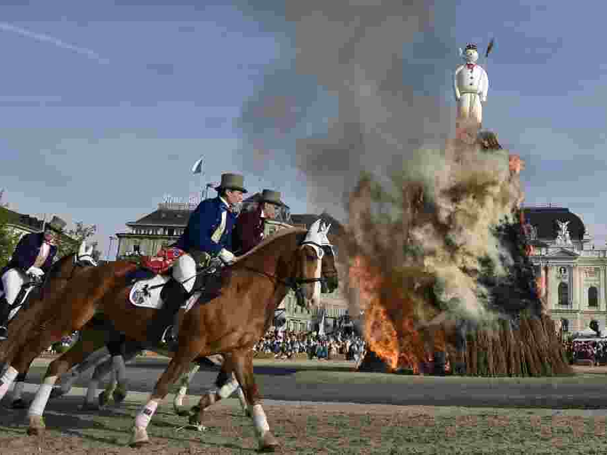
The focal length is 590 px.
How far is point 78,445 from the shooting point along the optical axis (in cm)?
704

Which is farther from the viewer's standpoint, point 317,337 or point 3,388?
point 317,337

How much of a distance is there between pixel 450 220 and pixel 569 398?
865cm

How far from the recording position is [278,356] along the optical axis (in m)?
43.9

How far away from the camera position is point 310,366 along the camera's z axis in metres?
30.5

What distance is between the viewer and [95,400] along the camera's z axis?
412 inches

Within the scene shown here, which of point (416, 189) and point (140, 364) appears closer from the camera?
point (416, 189)

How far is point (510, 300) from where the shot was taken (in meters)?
21.9

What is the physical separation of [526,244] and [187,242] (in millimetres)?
19774

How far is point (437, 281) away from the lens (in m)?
20.7

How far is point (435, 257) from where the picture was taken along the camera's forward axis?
21475 millimetres

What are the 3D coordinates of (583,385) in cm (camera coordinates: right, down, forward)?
(900, 508, 1881)

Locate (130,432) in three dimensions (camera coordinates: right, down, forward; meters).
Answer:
(-2.31, 2.74, 7.84)

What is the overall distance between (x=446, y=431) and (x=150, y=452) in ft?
14.3

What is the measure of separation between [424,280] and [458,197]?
3659 millimetres

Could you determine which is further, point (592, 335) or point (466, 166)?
point (592, 335)

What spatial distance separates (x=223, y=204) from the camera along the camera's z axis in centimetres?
888

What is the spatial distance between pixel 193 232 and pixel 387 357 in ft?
48.1

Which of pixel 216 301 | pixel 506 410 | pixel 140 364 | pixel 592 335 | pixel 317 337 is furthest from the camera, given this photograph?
pixel 592 335

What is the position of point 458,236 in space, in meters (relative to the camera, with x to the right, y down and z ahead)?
(5.71, 0.32, 21.64)

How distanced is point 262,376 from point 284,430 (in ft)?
45.5

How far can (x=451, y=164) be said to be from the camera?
22.6m

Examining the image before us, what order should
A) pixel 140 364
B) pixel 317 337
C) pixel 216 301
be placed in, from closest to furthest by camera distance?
pixel 216 301, pixel 140 364, pixel 317 337
